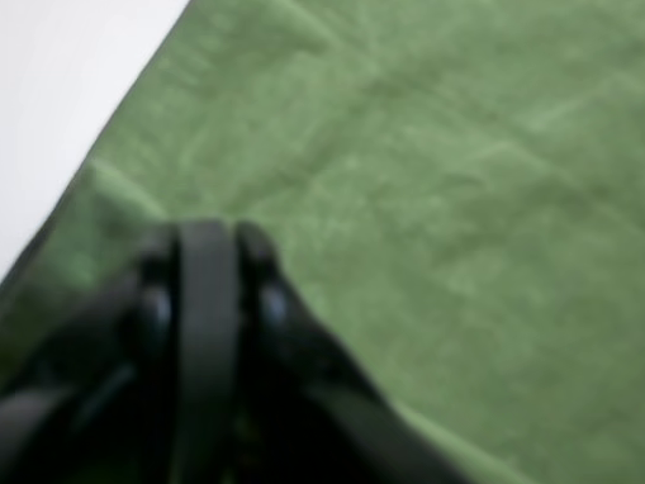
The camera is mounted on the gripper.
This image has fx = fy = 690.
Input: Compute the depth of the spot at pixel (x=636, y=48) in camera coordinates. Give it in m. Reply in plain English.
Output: 0.254 m.
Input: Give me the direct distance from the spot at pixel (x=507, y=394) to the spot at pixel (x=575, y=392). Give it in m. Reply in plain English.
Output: About 0.022 m apart.
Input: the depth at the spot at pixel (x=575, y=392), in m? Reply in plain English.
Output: About 0.217 m from the camera.
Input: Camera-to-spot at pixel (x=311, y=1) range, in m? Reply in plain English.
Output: Roughly 0.216 m from the viewpoint.
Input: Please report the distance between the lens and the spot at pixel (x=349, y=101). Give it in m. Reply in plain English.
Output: Looks like 0.212 m.
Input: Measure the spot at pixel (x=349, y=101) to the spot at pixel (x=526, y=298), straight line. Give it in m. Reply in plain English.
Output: Best guess: 0.078 m.
